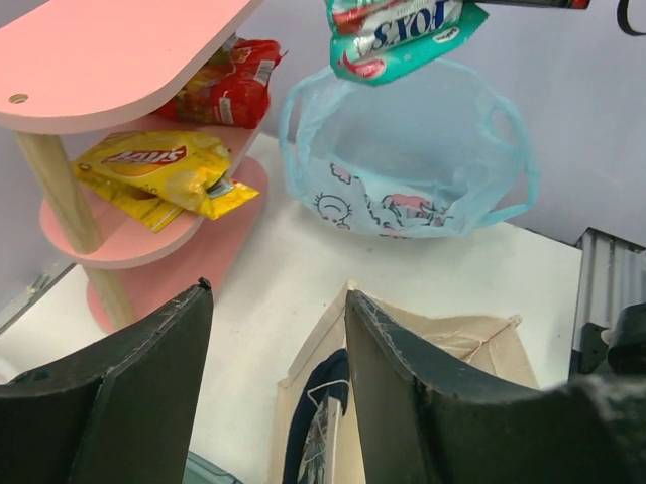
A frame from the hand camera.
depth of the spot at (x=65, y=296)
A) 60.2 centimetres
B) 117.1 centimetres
A
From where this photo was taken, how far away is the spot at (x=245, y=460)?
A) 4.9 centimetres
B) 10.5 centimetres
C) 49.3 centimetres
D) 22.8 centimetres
C
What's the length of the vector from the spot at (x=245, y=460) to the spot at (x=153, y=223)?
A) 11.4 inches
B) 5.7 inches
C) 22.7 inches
A
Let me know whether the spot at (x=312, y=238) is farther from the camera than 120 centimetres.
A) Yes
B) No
B
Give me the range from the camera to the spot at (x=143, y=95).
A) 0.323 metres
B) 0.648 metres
A
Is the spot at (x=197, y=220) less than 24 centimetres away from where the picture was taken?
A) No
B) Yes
A
